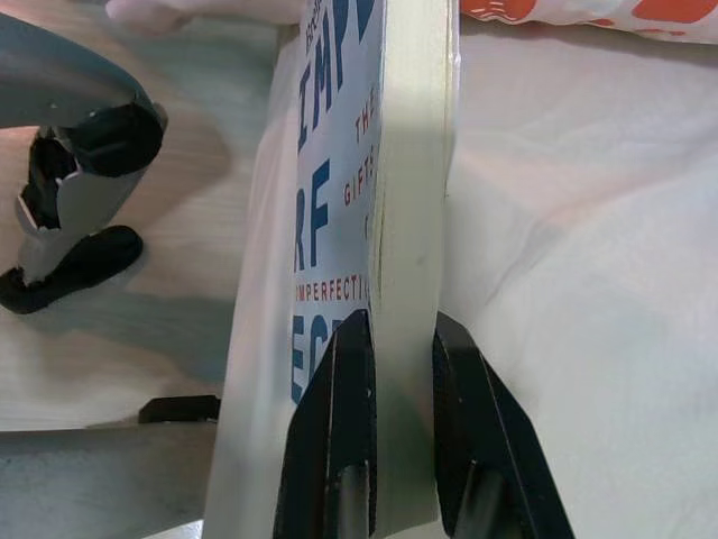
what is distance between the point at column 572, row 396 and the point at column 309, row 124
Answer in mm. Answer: Around 181 millimetres.
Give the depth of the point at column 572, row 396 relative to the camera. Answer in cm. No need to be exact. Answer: Around 22 centimetres.
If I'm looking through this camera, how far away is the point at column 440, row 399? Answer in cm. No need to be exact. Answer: Around 8 centimetres.
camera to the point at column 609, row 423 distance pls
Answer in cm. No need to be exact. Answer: Around 22 centimetres.
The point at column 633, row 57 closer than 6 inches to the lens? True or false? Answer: False.
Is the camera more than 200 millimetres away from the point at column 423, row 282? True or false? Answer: False.
